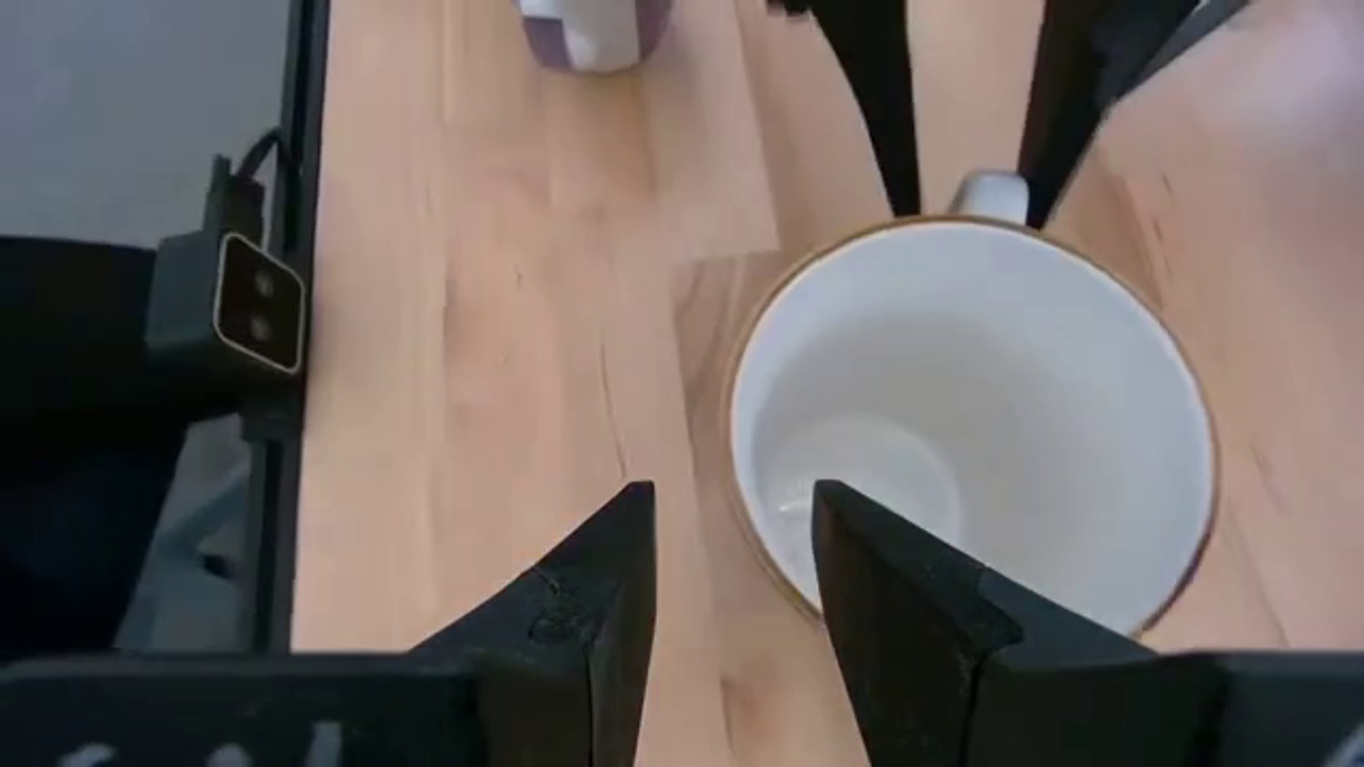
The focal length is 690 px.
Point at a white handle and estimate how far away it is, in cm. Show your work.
Pixel: (992, 192)
Edges: (960, 189), (1028, 201)
Apparent span = sqrt((1028 - 960)^2 + (201 - 189)^2) = 69 px
Actual span: about 1.6 cm
Depth = focal length * actual span / apparent span = 690 * 1.6 / 69 = 16.0 cm
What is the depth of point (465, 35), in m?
0.33
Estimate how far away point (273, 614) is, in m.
0.25
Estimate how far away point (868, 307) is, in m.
0.16
